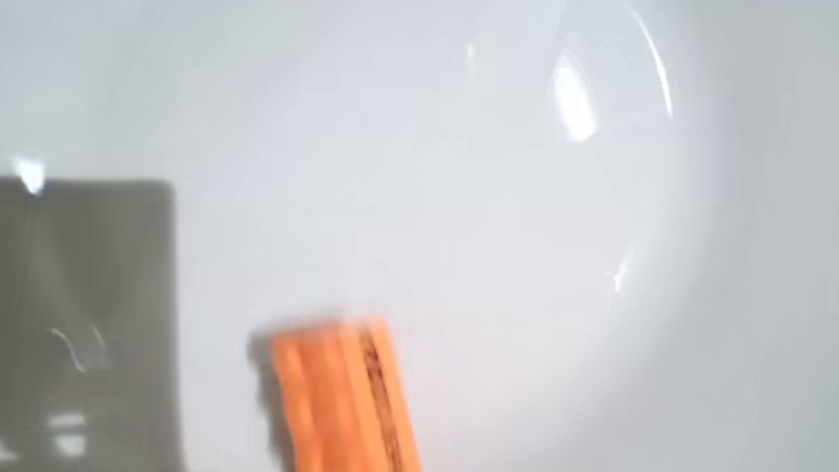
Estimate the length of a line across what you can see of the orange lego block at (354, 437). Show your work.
Real size ≈ 2.2 cm
Endpoints: (292, 450), (411, 426)
Apparent size = √((411 - 292)² + (450 - 426)²) = 121 px
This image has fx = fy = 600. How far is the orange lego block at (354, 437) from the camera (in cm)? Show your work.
Depth = focal length × real size / apparent size = 600 × 2.2 / 121 = 10.9 cm
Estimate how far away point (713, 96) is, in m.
0.119
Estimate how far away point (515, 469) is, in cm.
11.0
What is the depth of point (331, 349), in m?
0.110
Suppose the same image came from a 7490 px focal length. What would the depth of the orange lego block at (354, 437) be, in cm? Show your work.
Depth = focal length × real size / apparent size = 7490 × 2.2 / 121 = 136.2 cm
